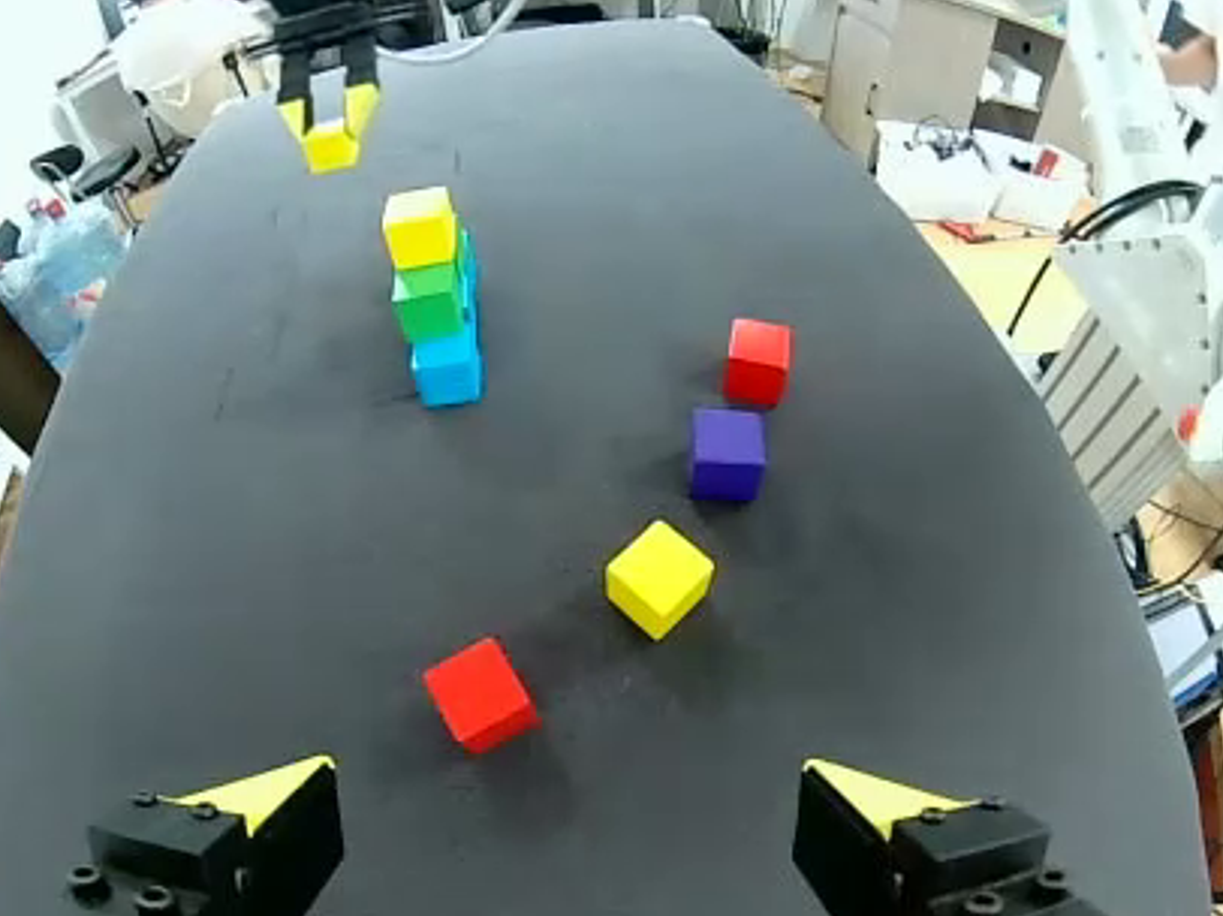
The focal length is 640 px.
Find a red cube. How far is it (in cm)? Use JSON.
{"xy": [486, 706], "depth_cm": 22.0}
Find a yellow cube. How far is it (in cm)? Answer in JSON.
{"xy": [652, 583], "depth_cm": 23.9}
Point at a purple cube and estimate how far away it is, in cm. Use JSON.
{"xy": [727, 435], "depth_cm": 26.9}
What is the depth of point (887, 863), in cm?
7.1
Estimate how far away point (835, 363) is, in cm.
32.5
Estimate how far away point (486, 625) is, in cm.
26.6
